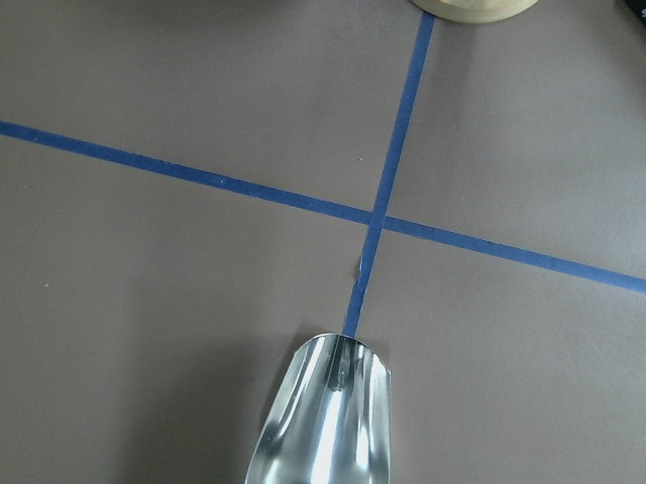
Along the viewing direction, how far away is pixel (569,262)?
0.351 m
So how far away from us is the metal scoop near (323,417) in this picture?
0.326 m
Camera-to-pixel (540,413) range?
0.352 m
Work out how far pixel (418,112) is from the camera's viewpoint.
0.347 m
